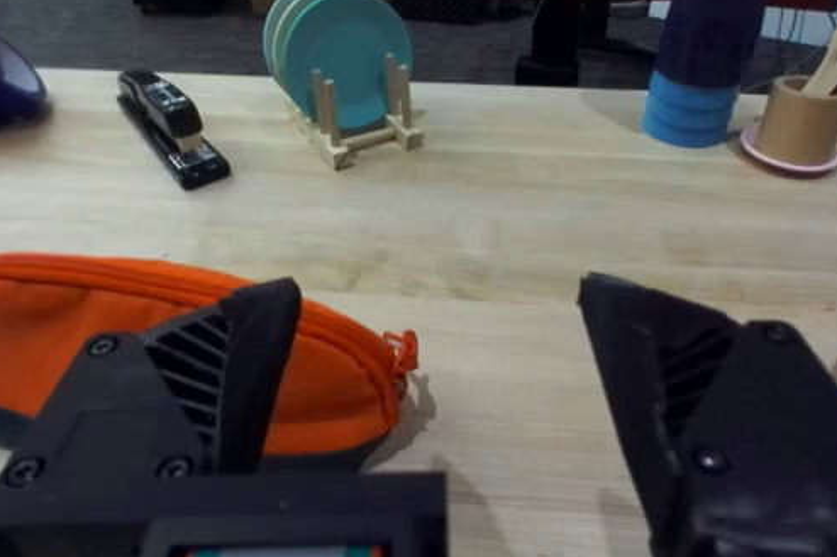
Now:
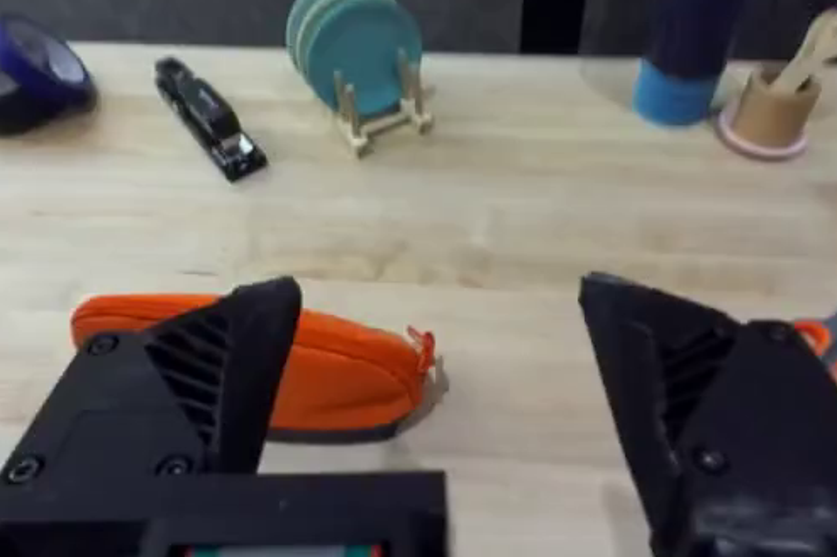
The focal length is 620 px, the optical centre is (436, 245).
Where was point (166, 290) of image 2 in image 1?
hidden
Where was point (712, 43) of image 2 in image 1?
[730, 45]
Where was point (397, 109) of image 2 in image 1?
[382, 125]
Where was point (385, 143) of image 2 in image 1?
[368, 156]
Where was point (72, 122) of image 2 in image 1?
[16, 134]
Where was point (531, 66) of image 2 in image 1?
[529, 93]
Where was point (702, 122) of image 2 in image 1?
[721, 144]
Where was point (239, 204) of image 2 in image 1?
[193, 212]
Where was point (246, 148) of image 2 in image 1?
[208, 155]
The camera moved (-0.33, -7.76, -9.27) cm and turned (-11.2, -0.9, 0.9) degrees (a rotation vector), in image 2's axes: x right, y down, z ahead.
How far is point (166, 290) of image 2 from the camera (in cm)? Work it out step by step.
Same point in image 1: hidden, so can't triangulate
Depth ≈ 50.0 cm
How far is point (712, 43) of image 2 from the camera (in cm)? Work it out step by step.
Same point in image 1: (730, 45)
Lens distortion: small
Corrected for the turn = (730, 45) rotated by (11.2, 0.9, -0.9) degrees = (765, -107)
Disparity in y = -107 - 43 = -150 px
Pixels from centre = -107 - 245 = -352 px
Depth = (focal length × move down - pixels from centre × move ahead) / disparity = (620 × (-7.76) - (-352) × (-9.27)) / (-150) = (-4811.2 - 3263.04) / (-150) = -8074.24 / (-150) = 53.8 cm
